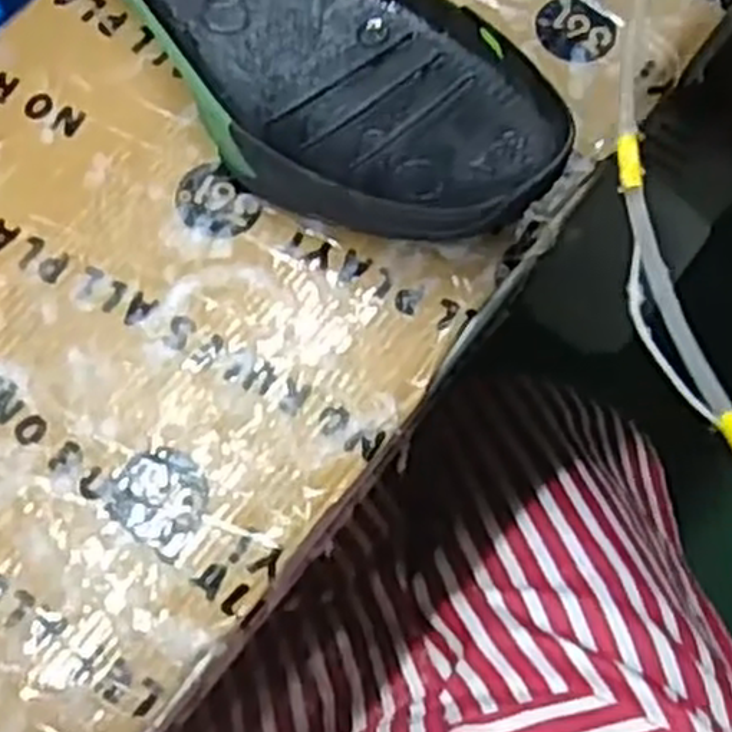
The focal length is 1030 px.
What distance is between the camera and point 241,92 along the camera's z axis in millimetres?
398

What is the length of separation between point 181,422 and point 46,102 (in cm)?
14.8

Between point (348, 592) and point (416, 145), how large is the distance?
28.9 centimetres

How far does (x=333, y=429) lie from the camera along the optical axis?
37.7cm

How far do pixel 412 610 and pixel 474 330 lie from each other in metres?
0.209

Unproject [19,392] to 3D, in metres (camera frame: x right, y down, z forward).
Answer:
(-0.127, 0.010, 0.377)

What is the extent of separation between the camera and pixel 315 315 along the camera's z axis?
389mm

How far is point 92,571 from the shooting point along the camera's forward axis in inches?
14.12

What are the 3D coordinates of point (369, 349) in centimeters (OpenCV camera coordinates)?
(0.1, -0.6, 38.5)

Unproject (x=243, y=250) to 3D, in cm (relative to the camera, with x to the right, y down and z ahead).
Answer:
(-4.8, -4.5, 39.8)

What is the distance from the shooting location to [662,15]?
1.433 feet

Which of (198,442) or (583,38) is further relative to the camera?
(583,38)

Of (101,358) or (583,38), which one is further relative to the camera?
(583,38)

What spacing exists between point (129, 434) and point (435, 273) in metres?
0.129

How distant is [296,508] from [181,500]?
41 millimetres

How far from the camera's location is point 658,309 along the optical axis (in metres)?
0.381

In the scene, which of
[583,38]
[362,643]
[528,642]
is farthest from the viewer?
[362,643]

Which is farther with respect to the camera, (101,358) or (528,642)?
(528,642)

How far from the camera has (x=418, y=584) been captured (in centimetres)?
56.6

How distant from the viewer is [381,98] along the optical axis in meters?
0.401

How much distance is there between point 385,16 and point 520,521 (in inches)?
10.94

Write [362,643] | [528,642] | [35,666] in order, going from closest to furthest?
[35,666]
[528,642]
[362,643]

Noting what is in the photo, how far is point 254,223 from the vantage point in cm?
40.2
